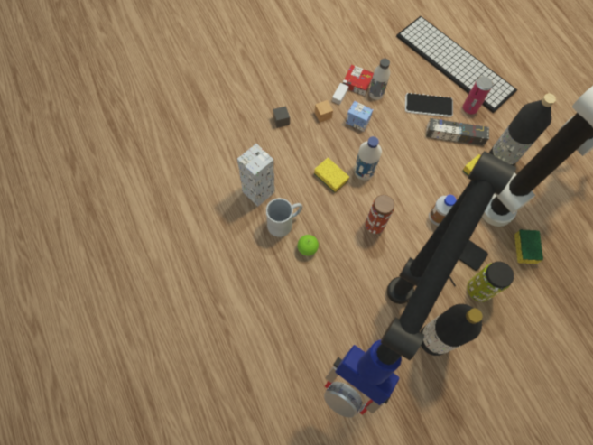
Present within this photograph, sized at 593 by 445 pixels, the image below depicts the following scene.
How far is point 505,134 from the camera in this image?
145.2 cm

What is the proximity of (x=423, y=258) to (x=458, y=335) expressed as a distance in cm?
18.9

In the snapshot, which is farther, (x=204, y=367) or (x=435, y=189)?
(x=435, y=189)

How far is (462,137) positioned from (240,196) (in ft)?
2.37

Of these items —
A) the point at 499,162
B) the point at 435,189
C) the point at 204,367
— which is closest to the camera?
the point at 499,162

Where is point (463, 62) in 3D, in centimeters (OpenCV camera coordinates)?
(57.0, -54.4, 170.1)

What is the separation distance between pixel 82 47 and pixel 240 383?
4.010 feet

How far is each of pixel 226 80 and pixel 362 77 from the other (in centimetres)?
44.9

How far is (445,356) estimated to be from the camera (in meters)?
1.34

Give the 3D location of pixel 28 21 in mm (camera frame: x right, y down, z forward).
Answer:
(-912, -685, 1738)

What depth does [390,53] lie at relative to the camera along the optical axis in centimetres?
172.9

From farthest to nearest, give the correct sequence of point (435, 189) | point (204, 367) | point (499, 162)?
point (435, 189), point (204, 367), point (499, 162)

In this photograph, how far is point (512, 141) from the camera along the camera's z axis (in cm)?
143.3

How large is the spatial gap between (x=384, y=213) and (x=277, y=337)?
0.44 metres

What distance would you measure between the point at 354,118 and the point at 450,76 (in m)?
0.39

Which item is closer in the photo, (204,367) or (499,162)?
(499,162)

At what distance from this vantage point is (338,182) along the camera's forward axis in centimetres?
149.7

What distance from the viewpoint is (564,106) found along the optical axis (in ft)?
5.46

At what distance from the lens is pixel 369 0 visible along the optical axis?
5.969 ft

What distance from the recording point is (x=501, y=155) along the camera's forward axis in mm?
1506

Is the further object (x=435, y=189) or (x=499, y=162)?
(x=435, y=189)

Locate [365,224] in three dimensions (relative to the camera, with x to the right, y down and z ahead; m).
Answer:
(0.204, 0.005, 1.462)

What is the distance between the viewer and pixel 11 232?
1.44 meters
